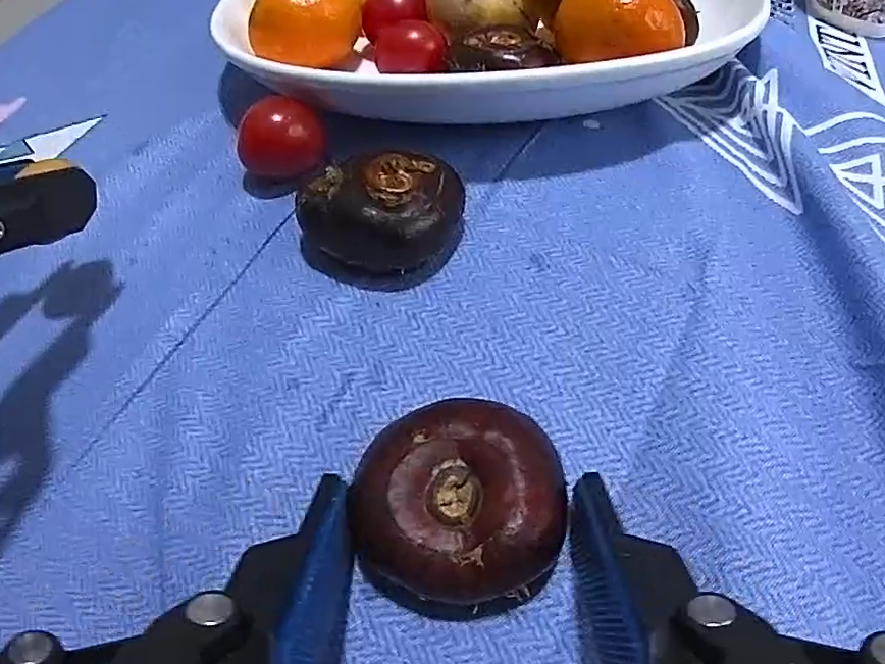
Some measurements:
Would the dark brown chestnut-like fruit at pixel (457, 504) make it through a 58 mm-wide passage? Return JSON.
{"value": true}
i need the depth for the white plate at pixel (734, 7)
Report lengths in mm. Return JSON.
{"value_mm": 241}
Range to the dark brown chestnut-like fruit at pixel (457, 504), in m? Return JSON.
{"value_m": 0.113}
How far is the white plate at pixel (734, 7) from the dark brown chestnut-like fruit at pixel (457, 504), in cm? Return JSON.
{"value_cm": 25.4}
